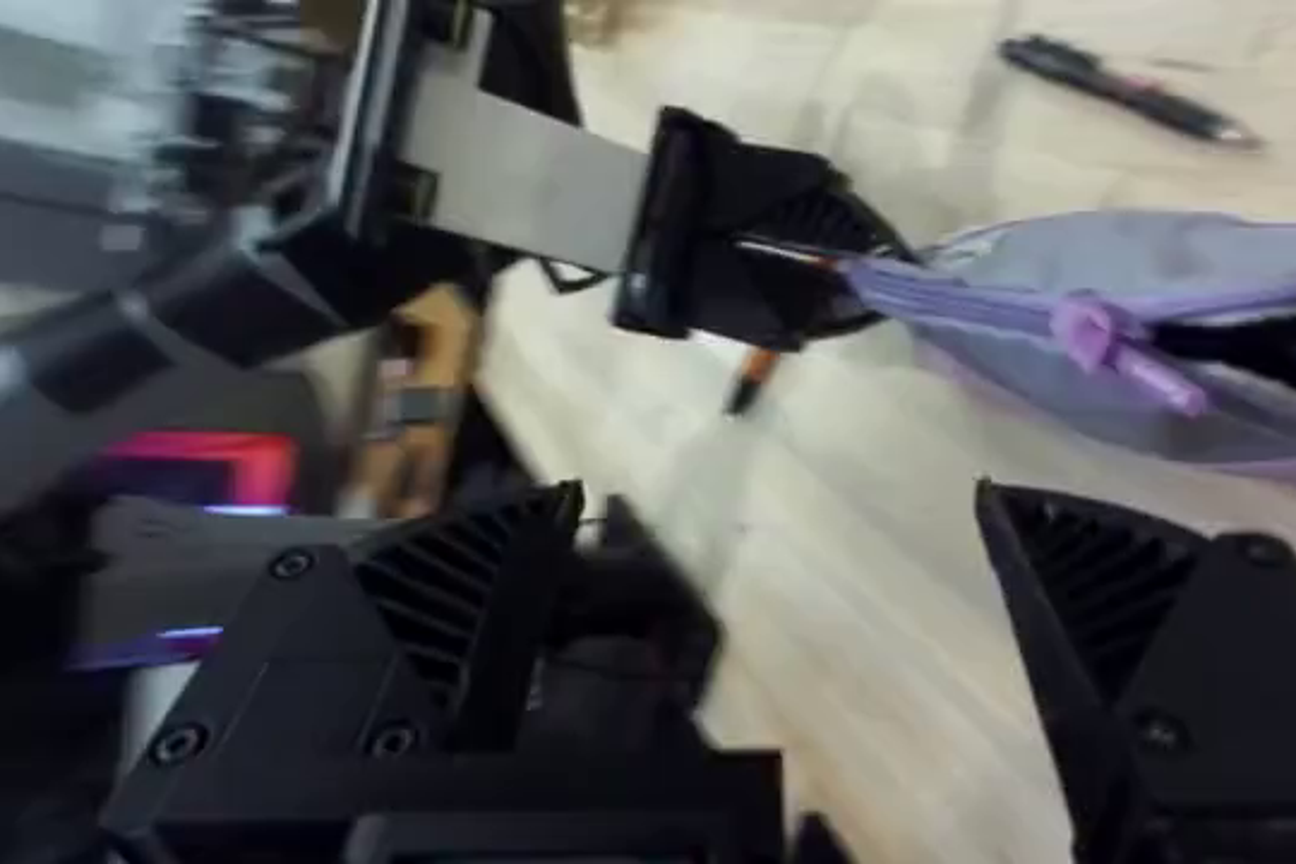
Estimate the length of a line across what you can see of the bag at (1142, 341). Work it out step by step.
Physical span ≈ 8.0 cm
Endpoints: (1130, 446), (1159, 213)
Span in pixels = √((1159 - 1130)² + (446 - 213)²) = 235 px
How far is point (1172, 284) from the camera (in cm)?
25.3
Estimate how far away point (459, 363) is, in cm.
166.2
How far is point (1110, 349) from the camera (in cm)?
25.2
